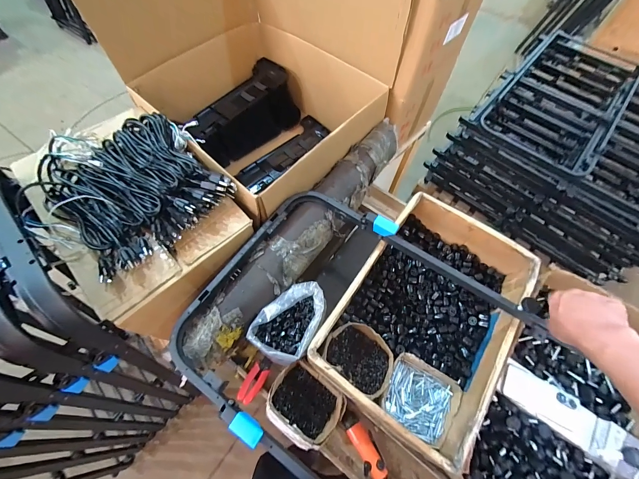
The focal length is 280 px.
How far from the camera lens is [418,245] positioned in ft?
2.637

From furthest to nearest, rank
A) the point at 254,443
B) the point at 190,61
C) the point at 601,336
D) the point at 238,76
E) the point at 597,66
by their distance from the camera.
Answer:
the point at 597,66 → the point at 238,76 → the point at 190,61 → the point at 254,443 → the point at 601,336

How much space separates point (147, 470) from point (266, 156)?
4.601ft

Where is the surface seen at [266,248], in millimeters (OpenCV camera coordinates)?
(-128, 22, 662)

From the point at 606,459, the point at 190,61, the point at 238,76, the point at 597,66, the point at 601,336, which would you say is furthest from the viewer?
the point at 597,66

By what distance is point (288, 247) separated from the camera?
666 millimetres

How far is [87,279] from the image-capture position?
0.607m

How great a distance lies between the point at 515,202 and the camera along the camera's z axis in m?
1.496

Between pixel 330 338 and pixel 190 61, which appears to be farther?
pixel 190 61

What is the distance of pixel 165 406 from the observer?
1243mm

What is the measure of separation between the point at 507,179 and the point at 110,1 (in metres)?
1.745

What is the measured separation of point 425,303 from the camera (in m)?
0.757

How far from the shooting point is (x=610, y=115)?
1.371m

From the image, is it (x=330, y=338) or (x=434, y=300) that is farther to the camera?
(x=434, y=300)

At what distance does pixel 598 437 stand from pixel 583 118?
1582 millimetres

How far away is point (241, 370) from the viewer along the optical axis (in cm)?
72.2

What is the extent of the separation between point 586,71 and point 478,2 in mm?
1628

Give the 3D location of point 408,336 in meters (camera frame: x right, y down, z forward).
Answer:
(0.229, 0.250, 0.711)

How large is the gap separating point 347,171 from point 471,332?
0.532 meters

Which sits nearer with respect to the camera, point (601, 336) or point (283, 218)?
point (601, 336)

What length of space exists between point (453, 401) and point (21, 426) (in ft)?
2.840

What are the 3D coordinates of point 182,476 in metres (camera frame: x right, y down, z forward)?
(-0.599, 1.036, 1.206)

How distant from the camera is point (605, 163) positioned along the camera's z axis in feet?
5.575
